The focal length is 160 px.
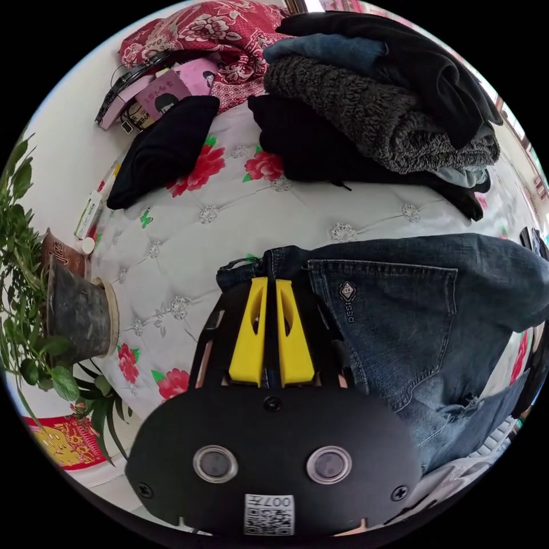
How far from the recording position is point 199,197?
23.2 cm

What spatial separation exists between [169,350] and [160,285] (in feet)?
0.34

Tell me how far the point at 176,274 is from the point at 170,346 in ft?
0.37

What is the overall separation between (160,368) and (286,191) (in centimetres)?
33.9

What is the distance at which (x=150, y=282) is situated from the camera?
0.741 ft

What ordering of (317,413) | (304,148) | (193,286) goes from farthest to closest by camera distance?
1. (193,286)
2. (304,148)
3. (317,413)

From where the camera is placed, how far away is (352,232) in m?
0.18

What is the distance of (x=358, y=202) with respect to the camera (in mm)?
187

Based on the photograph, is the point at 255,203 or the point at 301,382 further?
the point at 255,203

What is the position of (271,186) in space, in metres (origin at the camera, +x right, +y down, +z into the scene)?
(-0.007, -0.136, 0.211)

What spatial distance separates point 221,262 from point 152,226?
189 mm

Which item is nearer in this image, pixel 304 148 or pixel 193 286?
pixel 304 148

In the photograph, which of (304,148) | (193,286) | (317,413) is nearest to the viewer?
(317,413)

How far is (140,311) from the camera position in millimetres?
223

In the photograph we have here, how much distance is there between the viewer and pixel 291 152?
16.7 cm

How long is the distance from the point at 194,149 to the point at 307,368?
38.1 cm

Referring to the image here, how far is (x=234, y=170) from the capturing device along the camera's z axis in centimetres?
22.9

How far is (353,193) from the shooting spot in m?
0.19

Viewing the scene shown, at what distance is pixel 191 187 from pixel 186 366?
0.981 ft

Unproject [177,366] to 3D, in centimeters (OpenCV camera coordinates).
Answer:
(-15.0, 13.2, 19.5)

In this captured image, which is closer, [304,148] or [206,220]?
[304,148]

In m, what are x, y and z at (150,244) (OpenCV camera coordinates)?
(-0.231, -0.064, 0.239)

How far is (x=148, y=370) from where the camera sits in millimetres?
203
